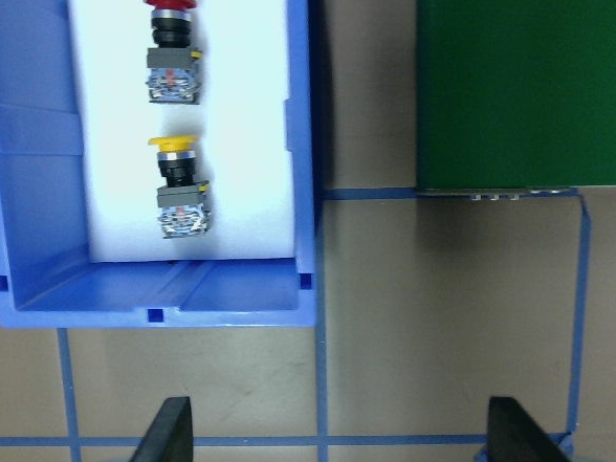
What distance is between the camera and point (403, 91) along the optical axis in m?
0.414

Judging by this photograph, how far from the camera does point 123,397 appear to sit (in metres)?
0.461

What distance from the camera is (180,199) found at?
0.369 m

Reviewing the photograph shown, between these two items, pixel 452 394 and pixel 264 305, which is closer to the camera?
pixel 264 305

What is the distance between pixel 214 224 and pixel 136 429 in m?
0.225

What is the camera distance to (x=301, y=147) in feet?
0.936

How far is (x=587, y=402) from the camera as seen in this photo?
18.29 inches

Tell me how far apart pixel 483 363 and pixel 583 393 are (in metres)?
0.102

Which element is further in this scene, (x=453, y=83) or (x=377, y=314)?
(x=377, y=314)

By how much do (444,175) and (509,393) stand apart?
240 mm

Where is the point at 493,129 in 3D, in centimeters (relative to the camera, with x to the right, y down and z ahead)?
(13.5, -7.4, 35.3)

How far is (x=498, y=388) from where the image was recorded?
1.513 feet

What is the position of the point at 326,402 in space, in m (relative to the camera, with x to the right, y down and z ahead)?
(0.017, 0.164, 0.462)

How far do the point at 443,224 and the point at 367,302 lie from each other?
9.8 cm

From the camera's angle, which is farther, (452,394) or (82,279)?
(452,394)

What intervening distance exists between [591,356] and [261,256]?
32.5 centimetres

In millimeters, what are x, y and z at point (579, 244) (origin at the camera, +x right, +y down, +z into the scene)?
(246, 12, 439)

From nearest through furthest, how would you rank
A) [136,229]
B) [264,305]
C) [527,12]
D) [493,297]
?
[264,305] → [527,12] → [136,229] → [493,297]

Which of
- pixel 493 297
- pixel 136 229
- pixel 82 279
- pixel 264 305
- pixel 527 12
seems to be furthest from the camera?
pixel 493 297

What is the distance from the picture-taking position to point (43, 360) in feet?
1.492

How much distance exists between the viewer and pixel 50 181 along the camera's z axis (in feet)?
1.149

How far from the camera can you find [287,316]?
11.91 inches

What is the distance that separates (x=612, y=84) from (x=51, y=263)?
42.5 cm
